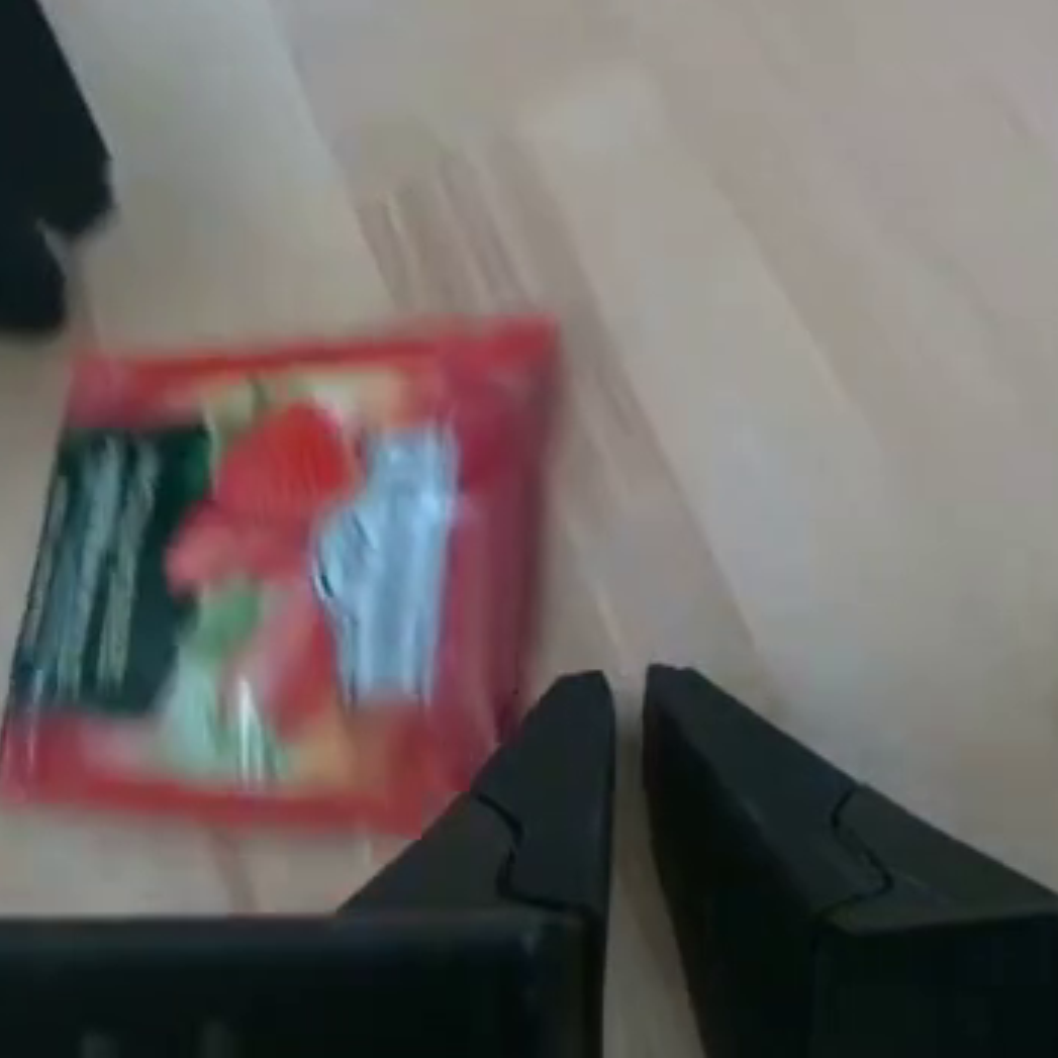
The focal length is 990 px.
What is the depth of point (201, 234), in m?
0.136
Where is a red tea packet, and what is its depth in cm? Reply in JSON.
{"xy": [277, 574], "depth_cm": 11.3}
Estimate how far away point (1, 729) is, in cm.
11.7
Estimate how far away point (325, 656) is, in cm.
10.9
